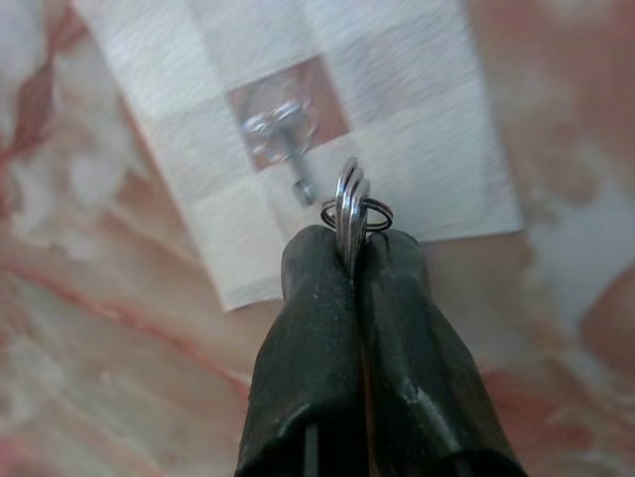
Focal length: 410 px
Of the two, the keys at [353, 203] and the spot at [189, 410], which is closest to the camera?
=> keys at [353, 203]
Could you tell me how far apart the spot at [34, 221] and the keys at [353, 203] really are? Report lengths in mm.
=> 148
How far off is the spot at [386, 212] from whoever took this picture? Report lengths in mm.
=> 109
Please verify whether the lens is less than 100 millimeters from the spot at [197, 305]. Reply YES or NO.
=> NO
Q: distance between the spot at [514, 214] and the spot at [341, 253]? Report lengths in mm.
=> 52
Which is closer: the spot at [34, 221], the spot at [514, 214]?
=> spot at [514, 214]
